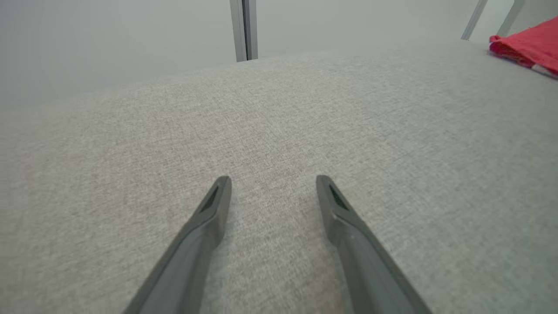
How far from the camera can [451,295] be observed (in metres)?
0.08

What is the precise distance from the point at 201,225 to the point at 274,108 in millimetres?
115

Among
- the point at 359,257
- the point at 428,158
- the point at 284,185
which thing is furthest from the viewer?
the point at 428,158

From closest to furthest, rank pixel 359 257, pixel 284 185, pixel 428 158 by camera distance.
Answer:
1. pixel 359 257
2. pixel 284 185
3. pixel 428 158

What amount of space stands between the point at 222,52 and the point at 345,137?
480 mm

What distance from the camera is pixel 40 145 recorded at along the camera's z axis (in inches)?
5.59

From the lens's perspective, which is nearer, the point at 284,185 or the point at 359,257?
the point at 359,257

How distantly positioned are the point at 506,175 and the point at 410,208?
0.268 feet

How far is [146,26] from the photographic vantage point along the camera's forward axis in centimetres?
41.9

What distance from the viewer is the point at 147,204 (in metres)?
0.10

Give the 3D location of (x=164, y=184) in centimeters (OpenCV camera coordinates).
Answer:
(-6.0, 1.7, 11.3)

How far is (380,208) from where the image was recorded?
0.10 m

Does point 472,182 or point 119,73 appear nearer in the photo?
point 472,182

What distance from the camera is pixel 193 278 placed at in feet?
0.21

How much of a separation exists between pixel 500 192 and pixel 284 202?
12.6 cm

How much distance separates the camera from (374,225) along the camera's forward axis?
98mm

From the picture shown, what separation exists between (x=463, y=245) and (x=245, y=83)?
0.631 ft

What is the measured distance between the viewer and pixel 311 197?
0.354ft

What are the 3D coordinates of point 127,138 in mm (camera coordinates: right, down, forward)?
(-100, -9, 142)

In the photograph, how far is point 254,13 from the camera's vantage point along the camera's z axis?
1.677ft

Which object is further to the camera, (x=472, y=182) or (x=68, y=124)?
(x=68, y=124)

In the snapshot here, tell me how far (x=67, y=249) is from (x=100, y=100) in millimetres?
159

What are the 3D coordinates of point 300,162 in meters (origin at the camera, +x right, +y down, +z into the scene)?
(0.013, 0.006, 0.125)
